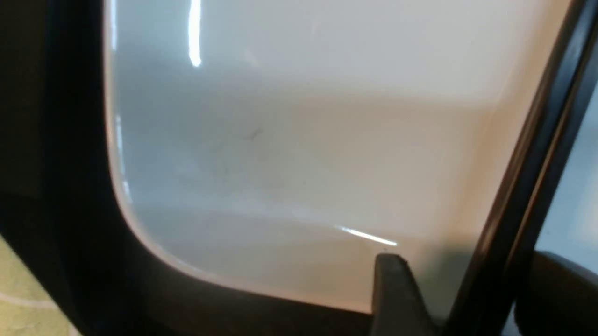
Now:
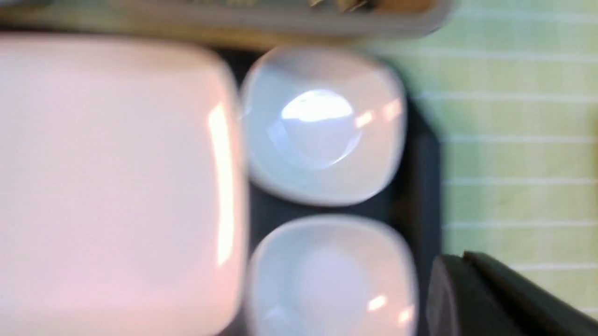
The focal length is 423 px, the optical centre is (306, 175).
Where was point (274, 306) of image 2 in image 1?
out of view
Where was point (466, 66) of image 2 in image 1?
out of view
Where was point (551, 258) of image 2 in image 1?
out of view
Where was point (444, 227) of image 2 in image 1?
out of view
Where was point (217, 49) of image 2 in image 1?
out of view
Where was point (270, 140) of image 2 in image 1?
out of view
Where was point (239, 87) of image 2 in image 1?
out of view
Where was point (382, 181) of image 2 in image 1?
out of view
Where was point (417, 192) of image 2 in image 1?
out of view
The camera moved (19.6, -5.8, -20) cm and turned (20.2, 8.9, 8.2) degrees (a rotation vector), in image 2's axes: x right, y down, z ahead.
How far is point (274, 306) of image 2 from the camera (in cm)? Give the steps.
Match in image 1: out of view, so can't triangulate
Estimated depth ≈ 32.2 cm
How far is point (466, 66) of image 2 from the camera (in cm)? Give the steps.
Match in image 1: out of view, so can't triangulate
Estimated depth ≈ 34.7 cm
